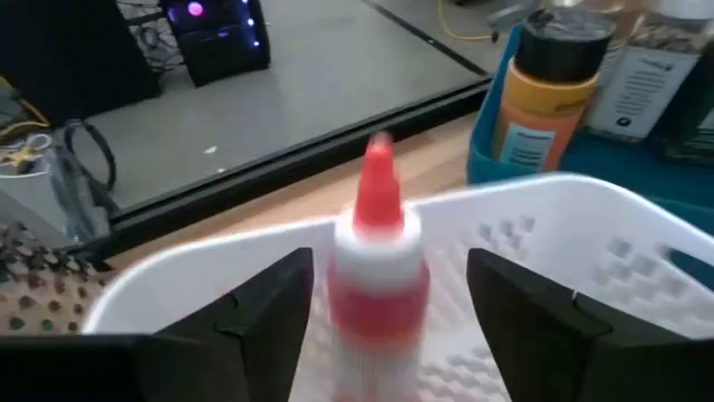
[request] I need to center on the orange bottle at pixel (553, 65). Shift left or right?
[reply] For the orange bottle at pixel (553, 65), it's right.
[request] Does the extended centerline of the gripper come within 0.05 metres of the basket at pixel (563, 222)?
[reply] No.
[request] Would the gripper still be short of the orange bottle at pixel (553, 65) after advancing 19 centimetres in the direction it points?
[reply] No.
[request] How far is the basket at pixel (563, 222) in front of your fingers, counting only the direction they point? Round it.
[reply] It's 5 centimetres.
